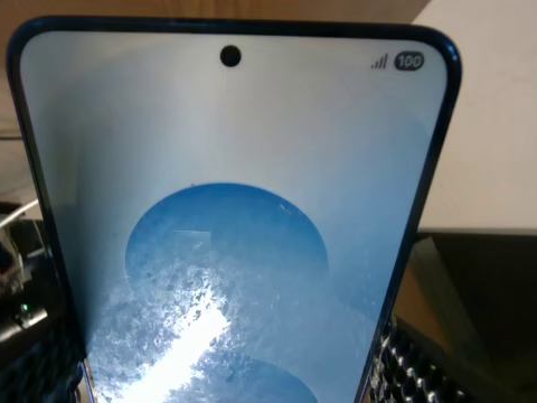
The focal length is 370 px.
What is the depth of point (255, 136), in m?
0.067
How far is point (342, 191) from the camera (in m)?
0.071
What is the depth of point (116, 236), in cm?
7.7
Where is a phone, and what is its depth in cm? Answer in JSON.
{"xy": [233, 139], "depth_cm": 6.7}
